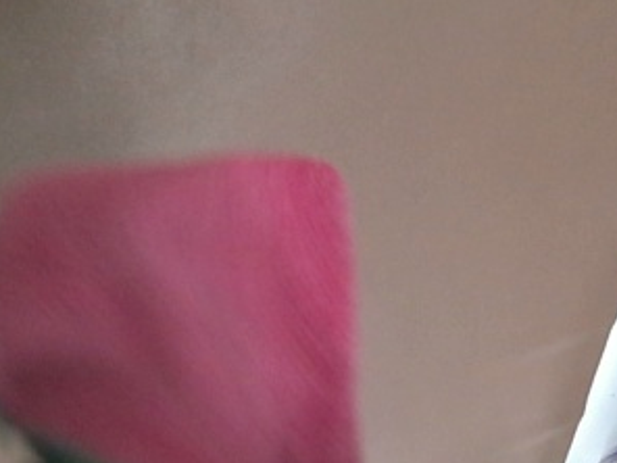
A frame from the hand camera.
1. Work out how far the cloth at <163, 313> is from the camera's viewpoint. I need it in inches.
about 8.8 inches
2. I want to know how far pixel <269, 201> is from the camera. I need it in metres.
about 0.239 metres
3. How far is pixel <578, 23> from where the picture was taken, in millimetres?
about 503 millimetres
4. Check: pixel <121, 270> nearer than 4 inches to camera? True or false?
false
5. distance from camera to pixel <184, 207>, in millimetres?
about 254 millimetres
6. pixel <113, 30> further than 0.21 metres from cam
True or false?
true
